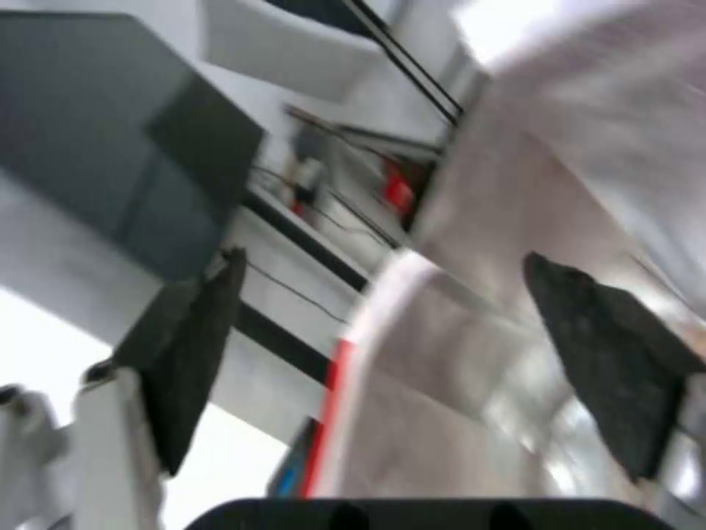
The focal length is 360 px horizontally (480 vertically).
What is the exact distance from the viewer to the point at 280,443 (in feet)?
2.807

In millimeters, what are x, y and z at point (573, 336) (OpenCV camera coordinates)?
(64, 16, 105)

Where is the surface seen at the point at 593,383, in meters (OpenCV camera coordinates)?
(0.065, 0.024, 0.097)

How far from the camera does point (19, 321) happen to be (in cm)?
64.7

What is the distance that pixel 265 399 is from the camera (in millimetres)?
897

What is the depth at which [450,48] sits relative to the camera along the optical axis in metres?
2.715

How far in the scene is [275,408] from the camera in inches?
35.59

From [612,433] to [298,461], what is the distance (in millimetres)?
764

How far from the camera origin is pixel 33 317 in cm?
65.0

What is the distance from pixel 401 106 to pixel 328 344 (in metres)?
2.053

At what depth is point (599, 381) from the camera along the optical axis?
95 millimetres

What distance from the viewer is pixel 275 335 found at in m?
0.881

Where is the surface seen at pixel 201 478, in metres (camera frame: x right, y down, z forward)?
(-0.356, 0.373, 0.838)

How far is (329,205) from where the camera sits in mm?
1972
